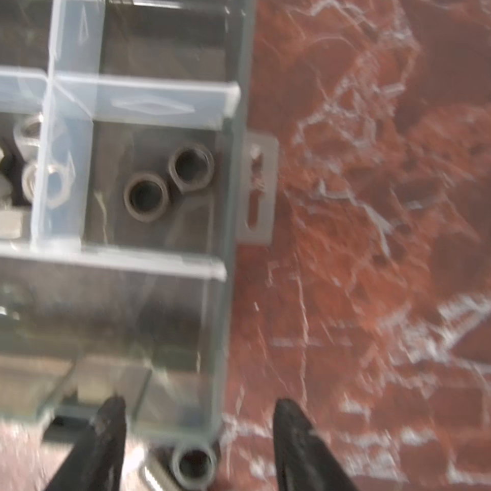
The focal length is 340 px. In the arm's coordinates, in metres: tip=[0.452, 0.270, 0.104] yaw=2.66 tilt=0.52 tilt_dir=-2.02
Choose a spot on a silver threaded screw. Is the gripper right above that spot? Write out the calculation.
Silver threaded screw: pixel (166, 489)
Going straight down, the gripper lands at: (193, 328)
Gap right in the image ≈ -0.013 m
Gap up in the image ≈ -0.073 m
Image right, in the arm's axes = (cos(yaw), sin(yaw)) = (cos(2.66), sin(2.66)) = (-0.886, 0.463)
Image up, in the arm's axes = (-sin(yaw), cos(yaw)) = (-0.463, -0.886)
Move = gap right · image right + gap up · image up = -0.013 · (-0.886, 0.463) + (-0.073) · (-0.463, -0.886) = (0.045, 0.059) m
Target = tip + move = (0.452, 0.270) + (0.045, 0.059) = (0.497, 0.329) m
Distance to move = √(0.045² + 0.059²) = 0.074 m
Lined up (within 0.02 m)? 0.074 ≥ 0.02, so no
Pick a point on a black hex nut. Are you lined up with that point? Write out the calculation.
Black hex nut: pixel (195, 465)
Going straight down, the gripper lands at: (193, 328)
Gap right in the image ≈ 0.002 m
Gap up in the image ≈ -0.066 m
Image right, in the arm's axes = (cos(yaw), sin(yaw)) = (cos(2.66), sin(2.66)) = (-0.886, 0.463)
Image up, in the arm's axes = (-sin(yaw), cos(yaw)) = (-0.463, -0.886)
Move = gap right · image right + gap up · image up = 0.002 · (-0.886, 0.463) + (-0.066) · (-0.463, -0.886) = (0.029, 0.059) m
Target = tip + move = (0.452, 0.270) + (0.029, 0.059) = (0.481, 0.329) m
Distance to move = √(0.029² + 0.059²) = 0.066 m
Lined up (within 0.02 m)? 0.066 ≥ 0.02, so no
